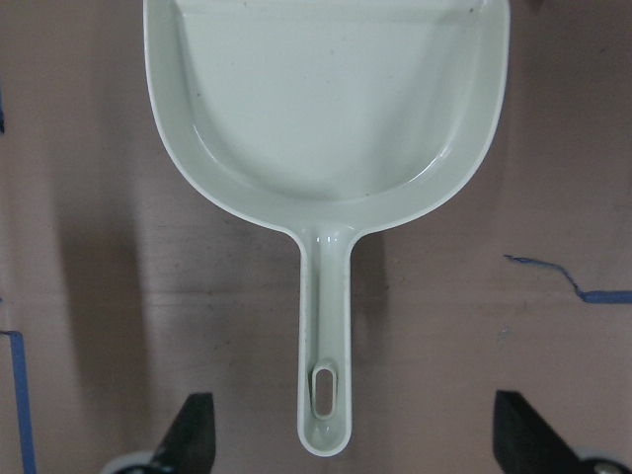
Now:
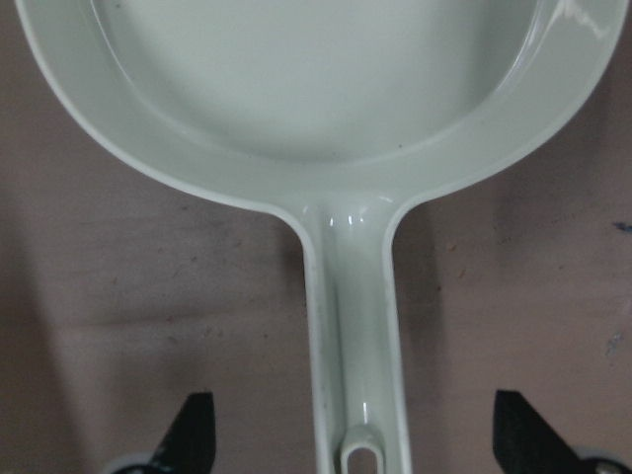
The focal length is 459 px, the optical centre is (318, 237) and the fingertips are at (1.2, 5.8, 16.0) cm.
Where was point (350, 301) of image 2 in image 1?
[325, 287]
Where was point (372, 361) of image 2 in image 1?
[335, 323]
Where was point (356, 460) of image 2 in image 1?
[321, 378]
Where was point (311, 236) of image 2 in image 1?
[305, 247]
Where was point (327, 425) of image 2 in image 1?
[306, 354]
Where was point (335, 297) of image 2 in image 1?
[317, 284]
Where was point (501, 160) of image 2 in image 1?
[425, 208]
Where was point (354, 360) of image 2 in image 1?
[325, 321]
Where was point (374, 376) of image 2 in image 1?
[335, 332]
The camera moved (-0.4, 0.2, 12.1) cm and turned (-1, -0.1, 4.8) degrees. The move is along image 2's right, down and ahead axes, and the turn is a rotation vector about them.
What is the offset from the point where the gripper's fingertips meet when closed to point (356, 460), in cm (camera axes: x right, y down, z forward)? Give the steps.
Match in image 1: (321, 378)
Lens distortion: small
With the camera's turn undone = (321, 378) rotated by (1, 0.1, -4.8) degrees = (333, 369)
Shift in y = 369 - 460 = -91 px
Pixels from centre = 369 - 237 = 132 px
Depth = (focal length × move down - pixels from centre × move ahead) / shift = (459 × 0.2 - 132 × 12.1) / (-91) = (91.8 - 1597.2) / (-91) = -1505.4 / (-91) = 16.5 cm
Right of the camera = (x - centre x) × depth / focal length = (356 - 318) × 16.5 / 459 = 1.4 cm
Down from the camera = (y - centre y) × depth / focal length = (460 - 237) × 16.5 / 459 = 8.0 cm
Offset = (right, down, depth) - fingertips = (1.4, 8.0, 16.5) - (1.2, 5.8, 16.0) = (0.2, 2.2, 0.5) cm
Between the fingers? no
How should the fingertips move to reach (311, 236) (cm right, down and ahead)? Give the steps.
Match in image 1: (305, 247)
Lens distortion: small
With the camera's turn undone = (305, 247) rotated by (1, 0.1, -4.8) degrees = (306, 240)
Shift in x = 306 - 311 = -5 px, too small to triangulate
Depth ≈ 15.3 cm
Right of the camera = (x - centre x) × depth / focal length = (311 - 318) × 15.3 / 459 = -0.2 cm
Down from the camera = (y - centre y) × depth / focal length = (236 - 237) × 15.3 / 459 = 0.0 cm
Offset = (right, down, depth) - fingertips = (-0.2, 0.0, 15.3) - (1.2, 5.8, 16.0) = (-1.4, -5.8, -0.7) cm
Between the fingers? no
